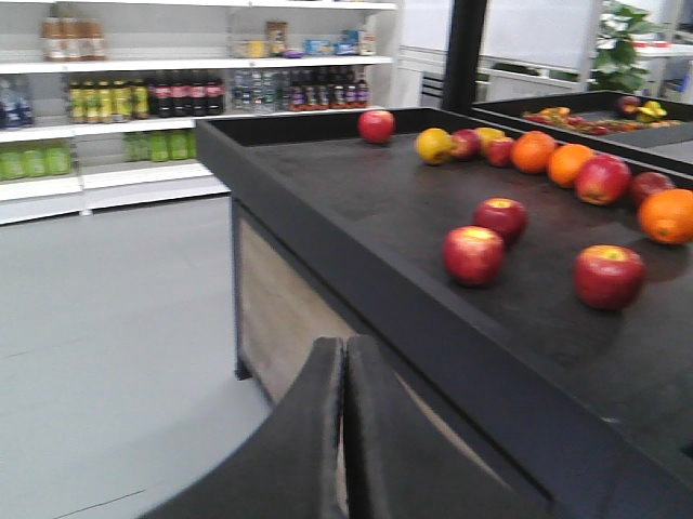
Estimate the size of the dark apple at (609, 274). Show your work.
Actual size ~ 8.1 cm
Edge pixels: (609, 244), (609, 309)
Size in the image = 309 - 244 = 65 px
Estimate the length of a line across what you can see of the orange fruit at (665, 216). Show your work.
Actual size ~ 8.5 cm
Edge pixels: (665, 190), (665, 242)
Size in the image = 242 - 190 = 52 px
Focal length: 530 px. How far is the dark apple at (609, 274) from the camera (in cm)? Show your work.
Depth = focal length * actual size / size in the image = 530 * 8.1 / 65 = 66.0 cm
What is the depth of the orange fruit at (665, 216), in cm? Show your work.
Depth = focal length * actual size / size in the image = 530 * 8.5 / 52 = 86.6 cm
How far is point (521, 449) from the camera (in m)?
0.48
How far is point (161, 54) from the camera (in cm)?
307.1
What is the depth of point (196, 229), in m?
2.67
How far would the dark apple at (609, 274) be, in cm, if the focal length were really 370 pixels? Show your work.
Depth = focal length * actual size / size in the image = 370 * 8.1 / 65 = 46.1 cm
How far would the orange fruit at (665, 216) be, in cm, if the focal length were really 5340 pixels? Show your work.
Depth = focal length * actual size / size in the image = 5340 * 8.5 / 52 = 872.9 cm
